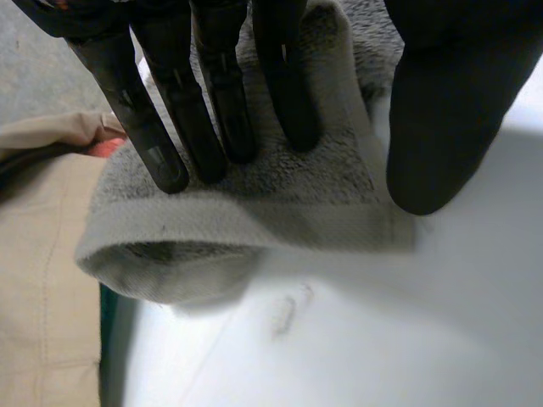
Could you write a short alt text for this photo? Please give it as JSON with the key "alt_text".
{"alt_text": "Black robotic fingers over a grey towel on a white surface, with tan fabric at the left"}
Now determine: pixel 258,268 or pixel 52,292, which is farther from the camera? Tell me briefly.
Farther: pixel 52,292
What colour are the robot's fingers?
Black
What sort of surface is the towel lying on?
A smooth white surface with a few smudges
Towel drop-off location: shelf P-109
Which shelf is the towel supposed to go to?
Shelf P-109
i need the depth for pixel 75,286
I need it in centimeters. Tell me briefly.
It's about 18.6 cm away.
How far back from the lens is the beige cloth seen at 42,255, in centimeters? Tell me briefly.
The beige cloth seen at 42,255 sits about 19.2 cm away.
If you stretched a string from pixel 52,292 straight to pixel 75,286, how long would it be, in centimeters? Tell me briefly.
Estimated: 1.3 cm.
